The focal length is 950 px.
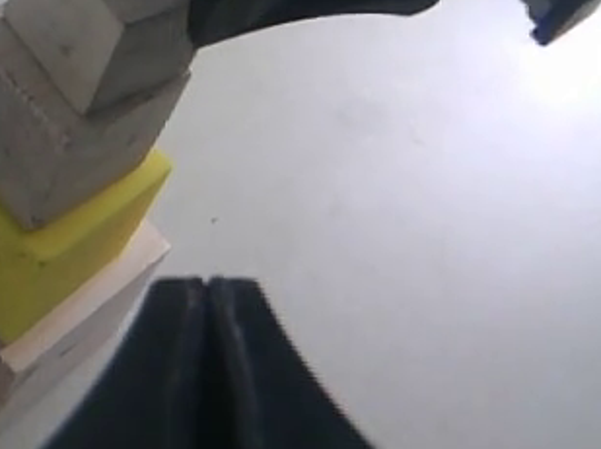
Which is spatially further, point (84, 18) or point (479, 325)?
point (479, 325)

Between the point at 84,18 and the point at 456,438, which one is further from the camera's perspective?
the point at 456,438

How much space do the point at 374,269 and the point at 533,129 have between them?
0.577 ft

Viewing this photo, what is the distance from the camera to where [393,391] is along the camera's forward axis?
0.481 metres

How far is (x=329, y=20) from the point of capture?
23.58 inches

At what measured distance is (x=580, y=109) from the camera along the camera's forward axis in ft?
2.141

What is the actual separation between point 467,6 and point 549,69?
0.225 feet

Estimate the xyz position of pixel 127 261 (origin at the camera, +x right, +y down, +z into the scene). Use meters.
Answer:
(-0.065, 0.014, 0.360)

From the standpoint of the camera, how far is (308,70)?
569 mm

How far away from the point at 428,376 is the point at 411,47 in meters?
0.224

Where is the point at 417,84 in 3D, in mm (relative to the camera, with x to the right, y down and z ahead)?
(73, -87, 601)

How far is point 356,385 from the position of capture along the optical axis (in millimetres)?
473

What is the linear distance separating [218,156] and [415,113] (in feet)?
0.462

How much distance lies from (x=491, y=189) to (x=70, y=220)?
1.117 ft

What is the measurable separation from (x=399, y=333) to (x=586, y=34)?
31.9 centimetres

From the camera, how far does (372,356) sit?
0.485 meters

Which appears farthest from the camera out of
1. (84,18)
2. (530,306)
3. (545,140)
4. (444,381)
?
(545,140)

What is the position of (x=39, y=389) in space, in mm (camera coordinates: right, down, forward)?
(-103, 65, 383)

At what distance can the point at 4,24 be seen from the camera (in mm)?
258

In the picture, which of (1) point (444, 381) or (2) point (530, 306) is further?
(2) point (530, 306)

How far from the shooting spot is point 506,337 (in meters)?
0.527

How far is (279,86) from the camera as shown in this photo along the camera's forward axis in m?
0.552

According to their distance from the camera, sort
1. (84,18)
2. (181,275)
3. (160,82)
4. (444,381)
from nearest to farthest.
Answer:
(84,18) → (160,82) → (181,275) → (444,381)
